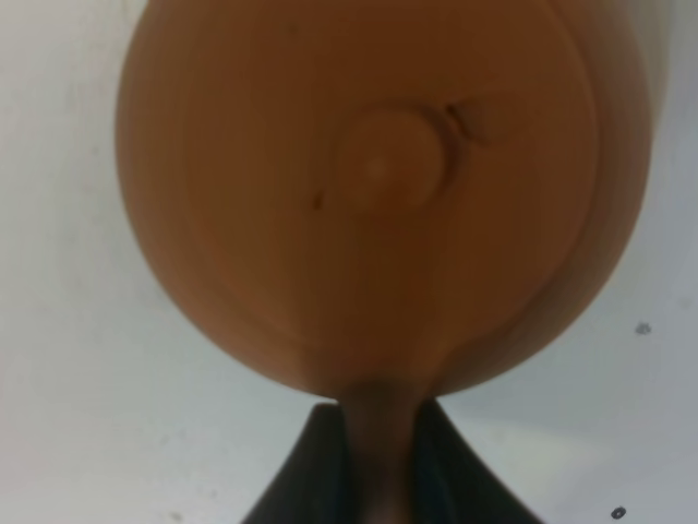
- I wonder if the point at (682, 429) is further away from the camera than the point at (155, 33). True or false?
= True
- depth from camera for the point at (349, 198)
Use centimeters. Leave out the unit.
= 15.1
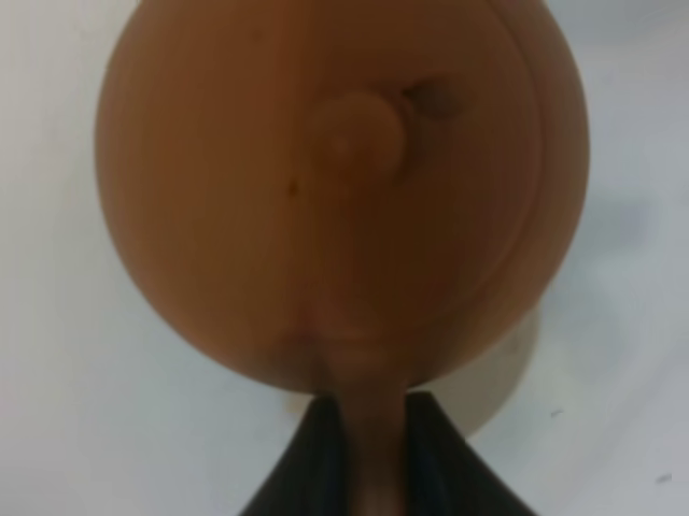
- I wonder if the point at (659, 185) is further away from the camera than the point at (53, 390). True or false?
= True
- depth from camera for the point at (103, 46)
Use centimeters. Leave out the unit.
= 20.8
